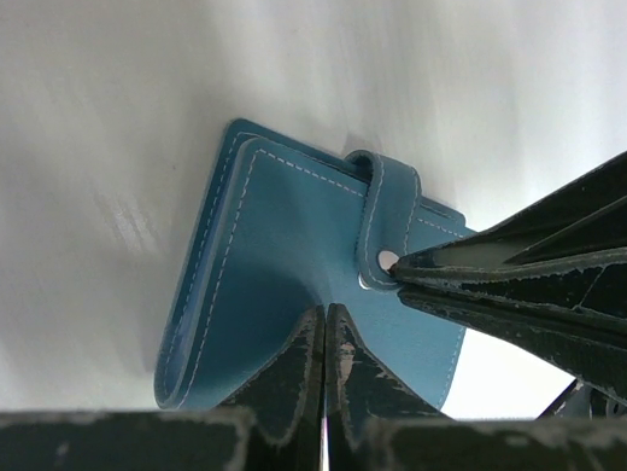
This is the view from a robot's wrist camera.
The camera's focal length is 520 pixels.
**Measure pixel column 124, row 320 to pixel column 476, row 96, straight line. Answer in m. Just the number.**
0.150

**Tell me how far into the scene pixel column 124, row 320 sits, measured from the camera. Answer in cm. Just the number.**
13.5

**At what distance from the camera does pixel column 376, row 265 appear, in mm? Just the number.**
156

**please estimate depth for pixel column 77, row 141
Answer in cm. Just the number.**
12.3

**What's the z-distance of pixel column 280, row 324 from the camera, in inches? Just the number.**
5.6

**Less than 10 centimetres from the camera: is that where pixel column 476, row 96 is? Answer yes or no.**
no

